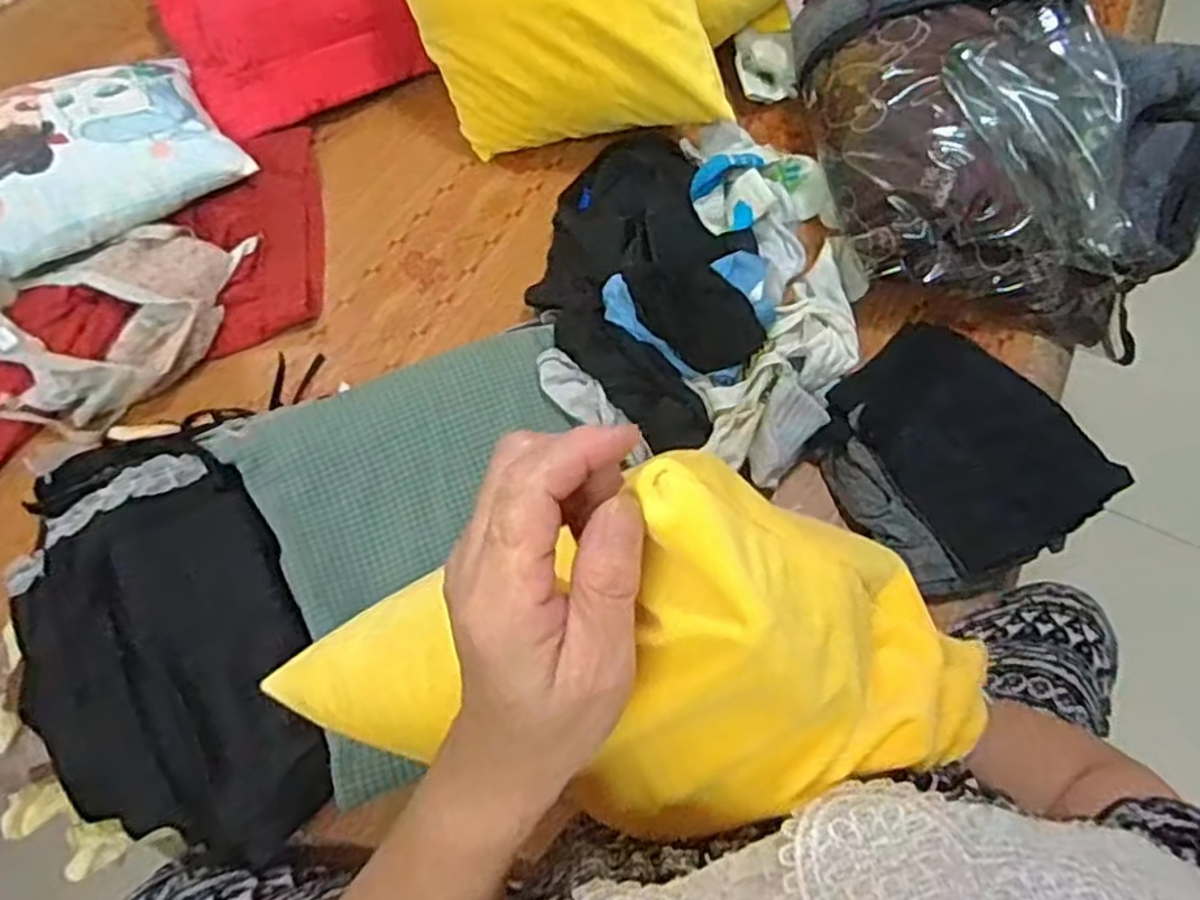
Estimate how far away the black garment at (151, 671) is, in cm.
63.8
